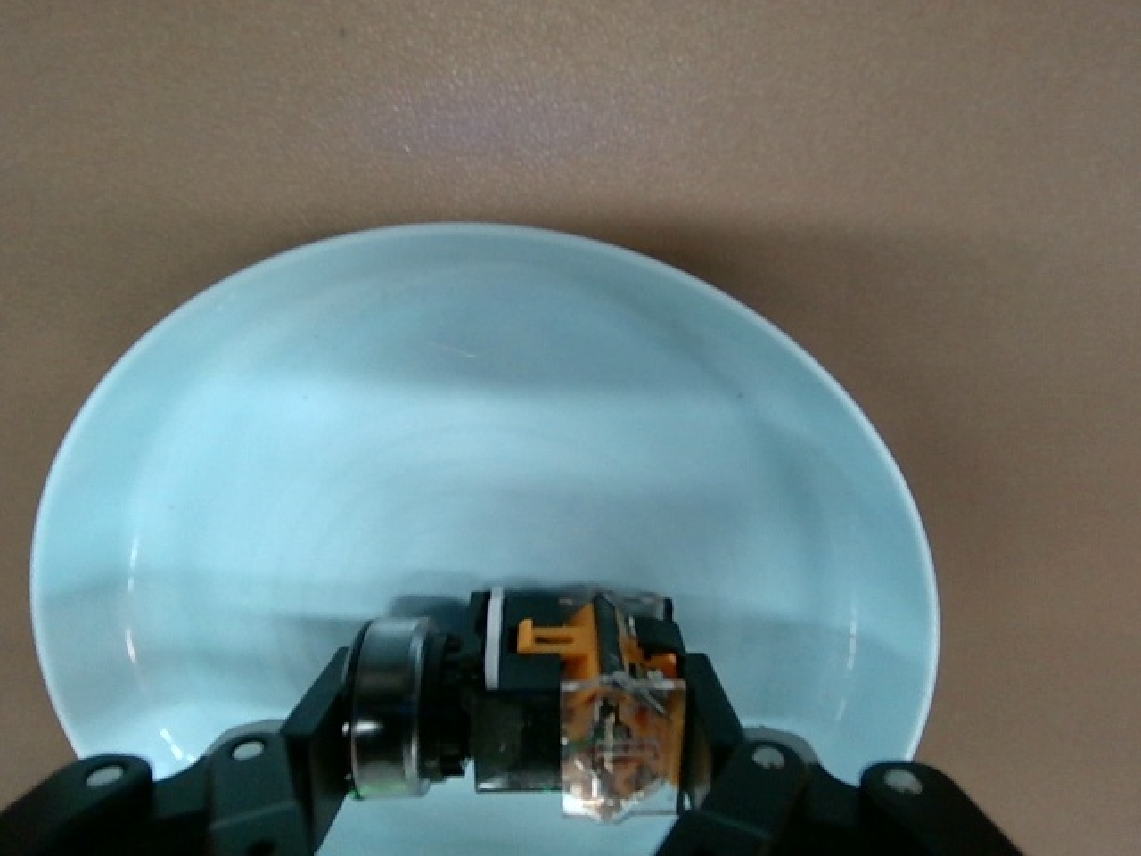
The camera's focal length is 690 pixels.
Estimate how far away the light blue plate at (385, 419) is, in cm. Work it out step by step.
True size ≈ 16.4 cm
Opposite edges: (43, 498), (912, 503)
Apparent size = √((912 - 43)² + (503 - 498)²) = 869 px
Depth = focal length · true size / apparent size = 690 · 16.4 / 869 = 13.0 cm
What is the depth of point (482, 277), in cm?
13.0
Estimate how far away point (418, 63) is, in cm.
12.4
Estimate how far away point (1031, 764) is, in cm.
17.2
